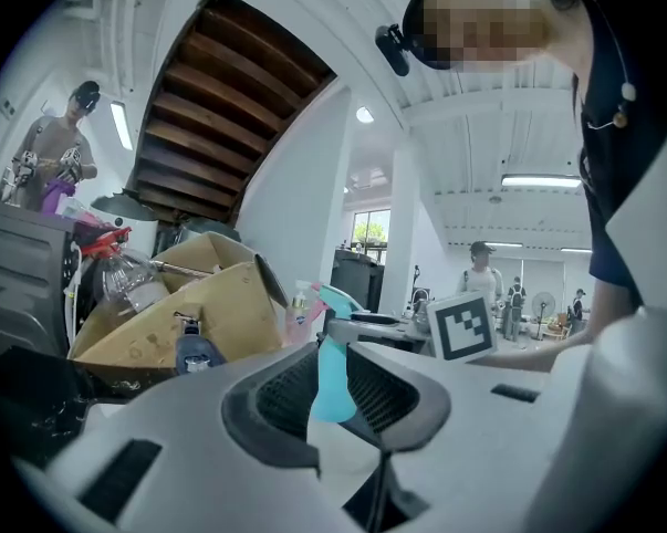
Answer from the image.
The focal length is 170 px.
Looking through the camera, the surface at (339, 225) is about 97.6 cm away.
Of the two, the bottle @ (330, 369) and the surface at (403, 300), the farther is the surface at (403, 300).
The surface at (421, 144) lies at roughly 172.2 cm from the camera.
